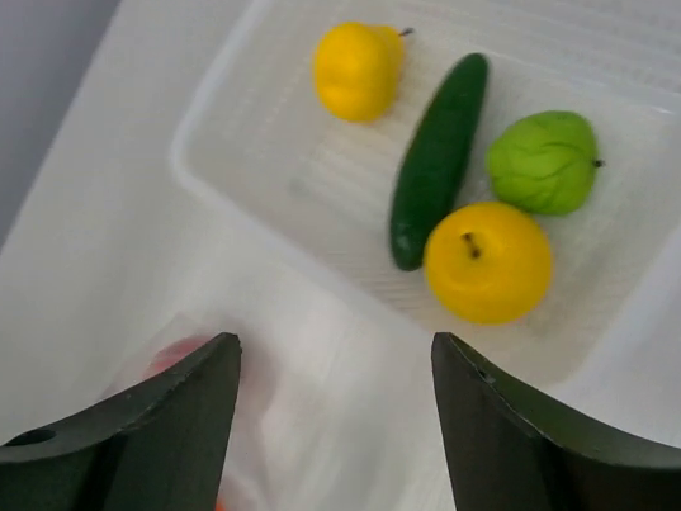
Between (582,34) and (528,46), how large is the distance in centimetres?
4.7

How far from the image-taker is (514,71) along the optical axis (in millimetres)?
401

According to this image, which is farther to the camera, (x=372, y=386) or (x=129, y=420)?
(x=372, y=386)

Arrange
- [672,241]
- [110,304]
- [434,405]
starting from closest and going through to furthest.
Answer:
[672,241]
[434,405]
[110,304]

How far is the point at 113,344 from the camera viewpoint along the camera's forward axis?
51.7 centimetres

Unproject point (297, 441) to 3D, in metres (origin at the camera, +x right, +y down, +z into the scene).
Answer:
(-0.035, 0.152, 0.400)

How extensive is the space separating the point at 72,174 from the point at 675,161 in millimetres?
633

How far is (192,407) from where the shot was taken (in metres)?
0.10

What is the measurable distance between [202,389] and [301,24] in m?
0.38

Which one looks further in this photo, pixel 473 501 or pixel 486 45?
pixel 486 45

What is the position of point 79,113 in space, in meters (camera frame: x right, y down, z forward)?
(-0.341, -0.185, 0.655)

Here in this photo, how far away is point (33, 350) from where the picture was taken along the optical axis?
0.57 meters

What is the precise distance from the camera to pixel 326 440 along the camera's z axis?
39.0 cm

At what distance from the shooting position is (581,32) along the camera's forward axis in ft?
1.15

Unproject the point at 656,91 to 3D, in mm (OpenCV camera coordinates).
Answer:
(219, -114, 343)

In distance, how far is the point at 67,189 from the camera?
0.62 metres

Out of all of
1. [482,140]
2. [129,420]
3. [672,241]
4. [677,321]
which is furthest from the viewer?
[482,140]

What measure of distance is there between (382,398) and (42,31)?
64.8cm

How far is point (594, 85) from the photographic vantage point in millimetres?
369

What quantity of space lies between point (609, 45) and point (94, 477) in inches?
15.63

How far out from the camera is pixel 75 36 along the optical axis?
693 millimetres

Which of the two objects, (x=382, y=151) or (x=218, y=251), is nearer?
(x=382, y=151)

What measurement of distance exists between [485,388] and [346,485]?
12.38 inches
